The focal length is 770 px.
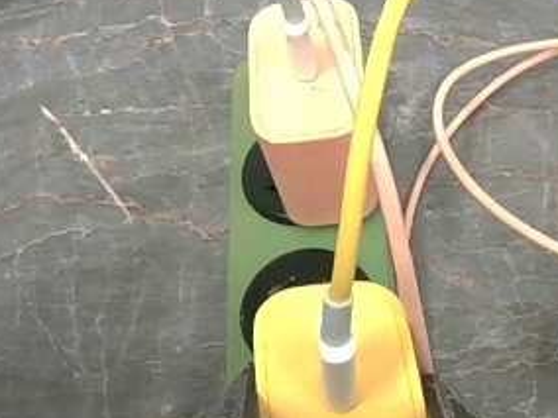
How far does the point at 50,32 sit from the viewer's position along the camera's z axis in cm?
32.4

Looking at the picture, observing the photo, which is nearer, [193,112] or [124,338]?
[124,338]

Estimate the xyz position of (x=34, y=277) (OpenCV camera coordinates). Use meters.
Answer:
(-0.081, 0.024, 0.266)

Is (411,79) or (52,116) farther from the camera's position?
(52,116)

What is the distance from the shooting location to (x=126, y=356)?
0.799ft

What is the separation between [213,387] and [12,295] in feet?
0.261

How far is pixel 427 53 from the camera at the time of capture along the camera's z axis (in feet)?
0.914

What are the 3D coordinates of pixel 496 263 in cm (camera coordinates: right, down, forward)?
(6.7, 1.7, 23.1)

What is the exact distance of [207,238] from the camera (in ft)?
0.849

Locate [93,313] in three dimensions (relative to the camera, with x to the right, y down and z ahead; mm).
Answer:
(-60, 34, 254)

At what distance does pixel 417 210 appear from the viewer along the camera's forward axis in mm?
246

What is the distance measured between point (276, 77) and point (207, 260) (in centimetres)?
8.5

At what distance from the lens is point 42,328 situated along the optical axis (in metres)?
0.255

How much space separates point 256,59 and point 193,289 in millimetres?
87

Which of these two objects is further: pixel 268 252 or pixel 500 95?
pixel 500 95

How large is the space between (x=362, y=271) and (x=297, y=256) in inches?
0.74

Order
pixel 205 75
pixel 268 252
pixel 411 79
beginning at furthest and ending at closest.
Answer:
pixel 205 75
pixel 411 79
pixel 268 252

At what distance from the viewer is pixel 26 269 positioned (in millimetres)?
269

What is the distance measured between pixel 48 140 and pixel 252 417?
0.658 ft

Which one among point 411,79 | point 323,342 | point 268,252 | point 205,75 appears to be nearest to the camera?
point 323,342

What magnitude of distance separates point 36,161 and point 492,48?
169 millimetres

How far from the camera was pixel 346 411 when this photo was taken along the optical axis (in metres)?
0.123

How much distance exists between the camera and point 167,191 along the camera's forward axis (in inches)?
10.72
